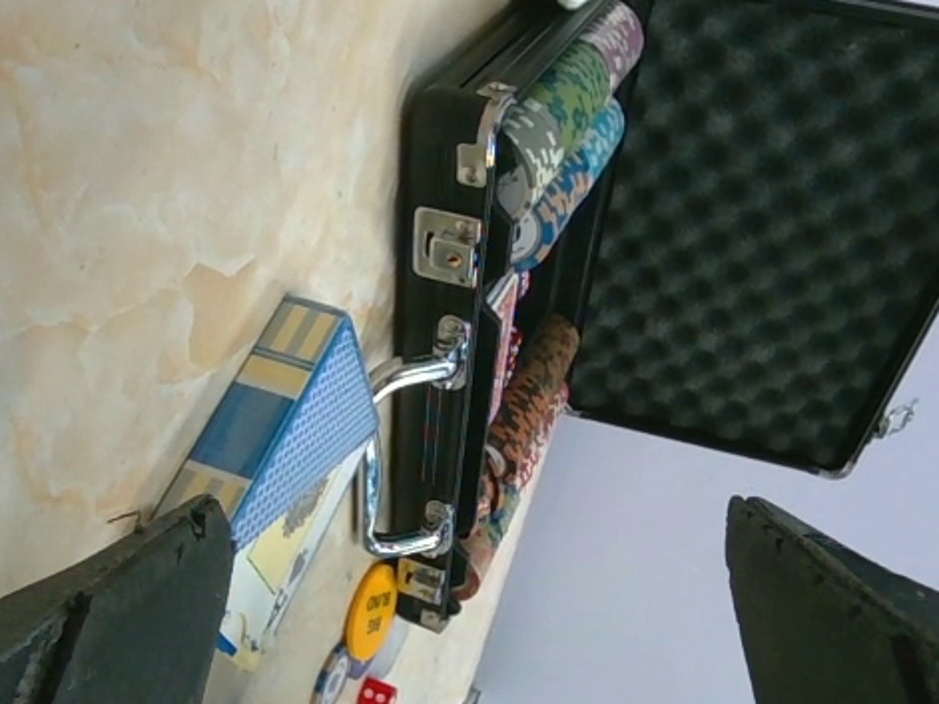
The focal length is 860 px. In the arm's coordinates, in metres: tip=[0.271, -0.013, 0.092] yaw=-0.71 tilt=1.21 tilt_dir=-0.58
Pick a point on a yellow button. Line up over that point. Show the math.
Yellow button: at (371, 615)
Where the gripper would land: (65, 394)
Offset right in the picture ≈ 0.119 m
Offset up in the picture ≈ -0.252 m
Picture right, in the arm's axes = (cos(yaw), sin(yaw)) = (cos(-0.71), sin(-0.71)) = (0.758, -0.652)
Picture up, in the arm's axes = (-sin(yaw), cos(yaw)) = (0.652, 0.758)
Move = offset right × picture right + offset up × picture up = 0.119 × (0.758, -0.652) + (-0.252) × (0.652, 0.758) = (-0.074, -0.269) m
New position = tip + move = (0.271, -0.013) + (-0.074, -0.269) = (0.197, -0.282) m
Length of the move = √((-0.074)² + (-0.269)²) = 0.279 m
Already lined up (within 0.02 m)? 0.279 ≥ 0.02, so no
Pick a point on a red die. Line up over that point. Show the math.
Red die: at (377, 695)
Where the gripper would land: (65, 394)
Offset right in the picture ≈ 0.118 m
Offset up in the picture ≈ -0.332 m
Picture right, in the arm's axes = (cos(yaw), sin(yaw)) = (cos(-0.71), sin(-0.71)) = (0.758, -0.652)
Picture up, in the arm's axes = (-sin(yaw), cos(yaw)) = (0.652, 0.758)
Move = offset right × picture right + offset up × picture up = 0.118 × (0.758, -0.652) + (-0.332) × (0.652, 0.758) = (-0.127, -0.329) m
New position = tip + move = (0.271, -0.013) + (-0.127, -0.329) = (0.144, -0.342) m
Length of the move = √((-0.127)² + (-0.329)²) = 0.353 m
Already lined up (within 0.02 m)? 0.353 ≥ 0.02, so no
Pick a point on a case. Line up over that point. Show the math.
Case: at (840, 110)
Where the gripper would land: (65, 394)
Offset right in the picture ≈ 0.386 m
Offset up in the picture ≈ -0.076 m (measured in the arm's xy plane; from this camera angle, the point appears above the landing spot)
Picture right, in the arm's axes = (cos(yaw), sin(yaw)) = (cos(-0.71), sin(-0.71)) = (0.758, -0.652)
Picture up, in the arm's axes = (-sin(yaw), cos(yaw)) = (0.652, 0.758)
Move = offset right × picture right + offset up × picture up = 0.386 × (0.758, -0.652) + (-0.076) × (0.652, 0.758) = (0.243, -0.309) m
New position = tip + move = (0.271, -0.013) + (0.243, -0.309) = (0.514, -0.322) m
Length of the move = √(0.243² + (-0.309)²) = 0.393 m
Already lined up (within 0.02 m)? 0.393 ≥ 0.02, so no
